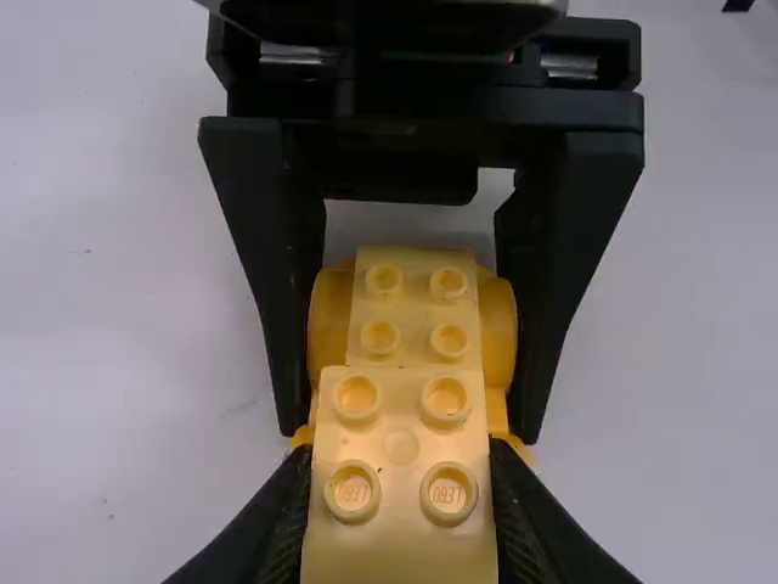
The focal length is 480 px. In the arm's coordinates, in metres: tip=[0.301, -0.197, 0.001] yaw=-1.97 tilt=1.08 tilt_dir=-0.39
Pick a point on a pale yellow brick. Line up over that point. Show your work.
Pale yellow brick: at (401, 535)
Spot straight below the gripper: (401, 469)
Gap right in the picture ≈ 0.000 m
Gap up in the picture ≈ -0.014 m
Picture right, in the arm's axes = (cos(yaw), sin(yaw)) = (cos(-1.97), sin(-1.97)) = (-0.389, -0.921)
Picture up, in the arm's axes = (-sin(yaw), cos(yaw)) = (0.921, -0.389)
Move = gap right × picture right + gap up × picture up = 0.000 × (-0.389, -0.921) + (-0.014) × (0.921, -0.389) = (-0.013, 0.005) m
Target = tip + move = (0.301, -0.197) + (-0.013, 0.005) = (0.288, -0.192) m
Distance to move = √((-0.013)² + 0.005²) = 0.014 m
Lined up before the move (within 0.02 m)? 0.014 < 0.02, so yes
